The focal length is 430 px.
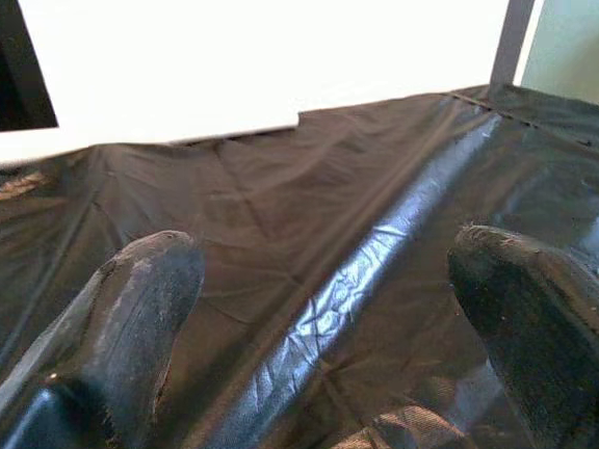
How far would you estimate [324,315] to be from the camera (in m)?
0.242

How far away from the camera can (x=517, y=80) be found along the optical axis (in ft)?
2.964

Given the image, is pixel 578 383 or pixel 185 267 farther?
pixel 185 267

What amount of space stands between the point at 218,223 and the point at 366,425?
8.17 inches

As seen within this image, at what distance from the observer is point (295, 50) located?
0.666 metres

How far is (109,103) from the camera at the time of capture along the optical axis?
59.2 centimetres

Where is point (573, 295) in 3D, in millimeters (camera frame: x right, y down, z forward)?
(42, 11, 65)

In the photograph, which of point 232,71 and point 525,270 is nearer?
point 525,270

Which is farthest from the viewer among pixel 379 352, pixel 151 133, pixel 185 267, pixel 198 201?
pixel 151 133

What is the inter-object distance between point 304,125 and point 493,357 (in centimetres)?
53.2

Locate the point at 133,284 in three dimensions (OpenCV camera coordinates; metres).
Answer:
(-0.027, 0.010, 0.069)

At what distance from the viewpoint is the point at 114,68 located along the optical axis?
0.575 meters

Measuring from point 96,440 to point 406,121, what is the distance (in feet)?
1.948

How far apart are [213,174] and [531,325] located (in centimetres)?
39.8

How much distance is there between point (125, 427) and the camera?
64mm

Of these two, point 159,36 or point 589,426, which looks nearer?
point 589,426

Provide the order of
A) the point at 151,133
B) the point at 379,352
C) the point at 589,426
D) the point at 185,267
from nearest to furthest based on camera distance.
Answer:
the point at 589,426 < the point at 185,267 < the point at 379,352 < the point at 151,133

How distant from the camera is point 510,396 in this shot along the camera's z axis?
0.080 meters

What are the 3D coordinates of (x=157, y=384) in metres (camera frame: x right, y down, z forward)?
(-0.026, 0.029, 0.075)

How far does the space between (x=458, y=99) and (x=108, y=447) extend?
2.444 ft

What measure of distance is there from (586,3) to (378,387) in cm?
104.4

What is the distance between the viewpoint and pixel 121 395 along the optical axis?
6.1 cm

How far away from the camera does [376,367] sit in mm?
214
